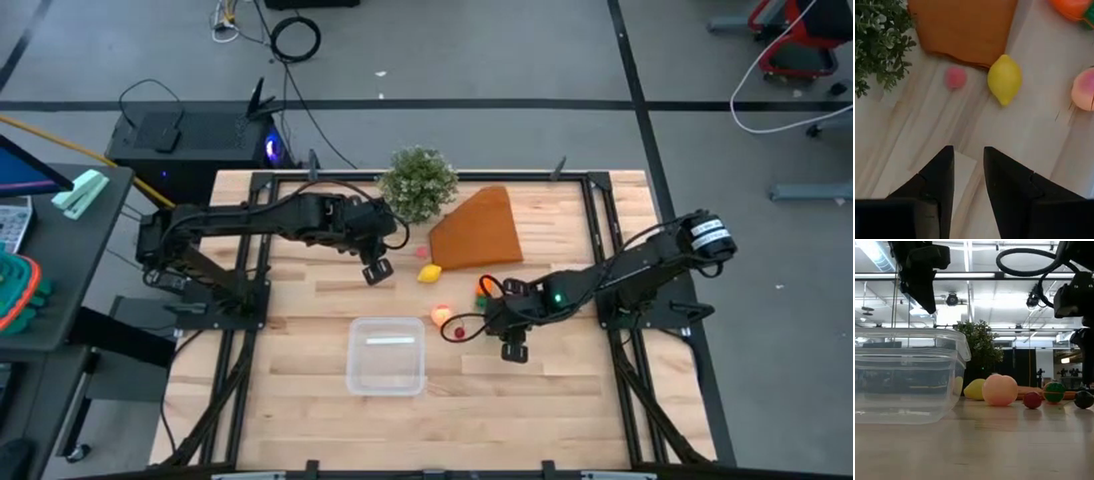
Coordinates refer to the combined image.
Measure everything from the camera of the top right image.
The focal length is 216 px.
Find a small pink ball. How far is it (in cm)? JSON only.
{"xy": [955, 77], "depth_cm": 28.6}
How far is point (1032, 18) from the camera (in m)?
0.304
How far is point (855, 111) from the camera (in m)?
0.316
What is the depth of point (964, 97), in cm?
30.2
